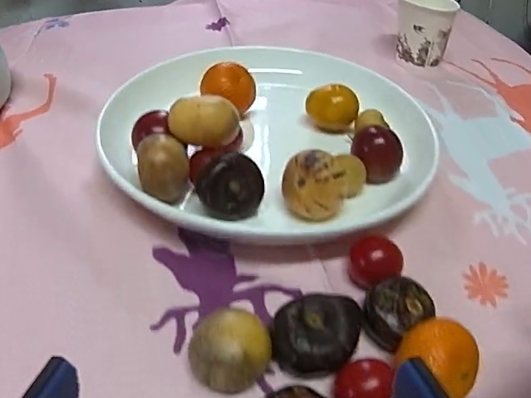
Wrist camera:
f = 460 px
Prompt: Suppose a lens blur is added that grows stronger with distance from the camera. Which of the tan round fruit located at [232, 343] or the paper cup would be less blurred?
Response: The tan round fruit.

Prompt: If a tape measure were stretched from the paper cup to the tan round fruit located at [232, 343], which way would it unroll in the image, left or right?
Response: Left.

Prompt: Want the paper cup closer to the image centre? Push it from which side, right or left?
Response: Right.

